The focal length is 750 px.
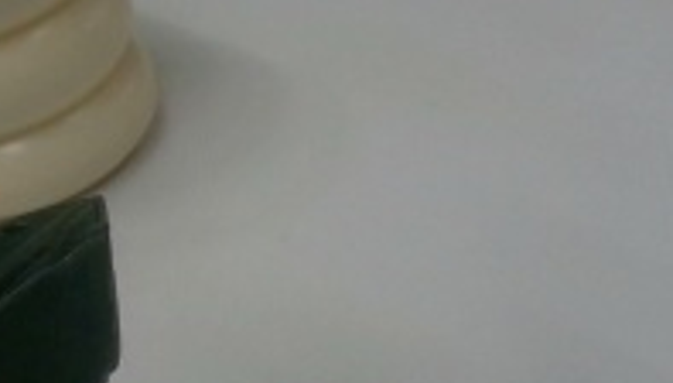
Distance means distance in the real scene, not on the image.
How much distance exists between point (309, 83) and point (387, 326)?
0.406ft

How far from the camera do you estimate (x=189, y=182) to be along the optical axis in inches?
10.47

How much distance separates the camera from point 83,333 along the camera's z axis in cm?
7.9

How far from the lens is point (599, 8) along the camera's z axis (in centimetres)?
32.2

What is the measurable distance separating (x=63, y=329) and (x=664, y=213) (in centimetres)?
20.4

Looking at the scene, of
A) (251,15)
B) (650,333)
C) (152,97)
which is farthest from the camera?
(251,15)

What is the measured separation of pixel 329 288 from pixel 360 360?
27mm

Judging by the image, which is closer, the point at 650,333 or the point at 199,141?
the point at 650,333

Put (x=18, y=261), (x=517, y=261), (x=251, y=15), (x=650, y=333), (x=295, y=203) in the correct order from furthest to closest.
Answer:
(x=251, y=15) > (x=295, y=203) > (x=517, y=261) > (x=650, y=333) > (x=18, y=261)

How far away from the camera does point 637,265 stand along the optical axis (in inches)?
8.56

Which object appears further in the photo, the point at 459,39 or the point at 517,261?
the point at 459,39

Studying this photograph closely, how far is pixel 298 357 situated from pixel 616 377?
86 mm

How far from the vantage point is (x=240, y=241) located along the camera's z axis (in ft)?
0.798

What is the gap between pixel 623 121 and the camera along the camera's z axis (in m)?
0.266

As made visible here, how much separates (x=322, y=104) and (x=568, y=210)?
0.105 meters

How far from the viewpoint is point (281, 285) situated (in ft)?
0.748

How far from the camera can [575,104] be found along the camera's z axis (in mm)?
275

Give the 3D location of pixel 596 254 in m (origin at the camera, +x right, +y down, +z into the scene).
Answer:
(0.080, 0.019, 0.222)

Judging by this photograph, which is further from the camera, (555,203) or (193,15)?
(193,15)

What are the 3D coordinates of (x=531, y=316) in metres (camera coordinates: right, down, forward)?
(0.056, 0.036, 0.209)

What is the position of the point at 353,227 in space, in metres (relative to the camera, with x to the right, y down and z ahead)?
(0.006, 0.012, 0.242)

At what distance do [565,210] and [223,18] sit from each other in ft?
0.611

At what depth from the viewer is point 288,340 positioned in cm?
21.3
